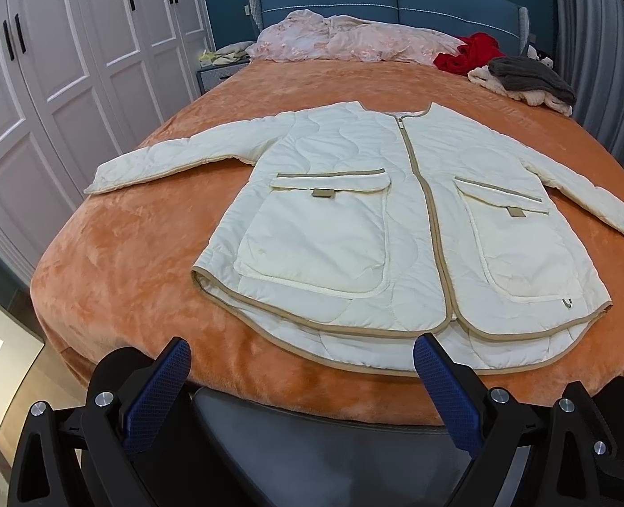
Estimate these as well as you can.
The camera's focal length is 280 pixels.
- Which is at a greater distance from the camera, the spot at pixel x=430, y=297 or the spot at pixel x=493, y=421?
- the spot at pixel x=430, y=297
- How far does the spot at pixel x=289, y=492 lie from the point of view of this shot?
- 18.1 cm
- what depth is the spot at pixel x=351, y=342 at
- 21.8 cm
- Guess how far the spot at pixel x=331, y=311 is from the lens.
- 23.0 cm
